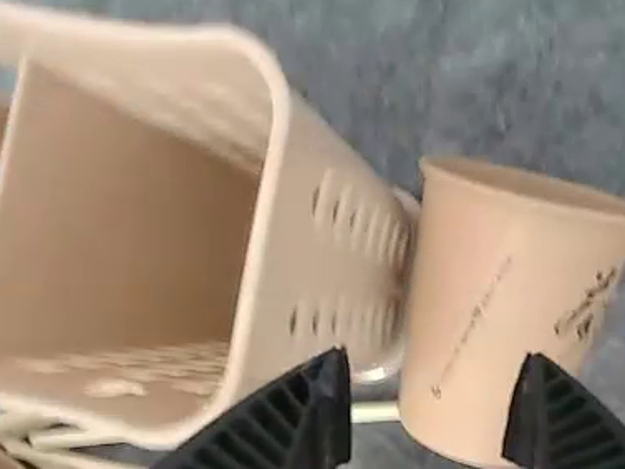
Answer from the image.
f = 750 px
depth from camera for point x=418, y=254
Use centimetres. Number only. 24
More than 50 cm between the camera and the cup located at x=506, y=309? No.
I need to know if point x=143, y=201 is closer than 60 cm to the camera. Yes.
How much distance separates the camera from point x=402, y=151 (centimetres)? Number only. 29
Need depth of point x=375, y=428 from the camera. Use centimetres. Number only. 29
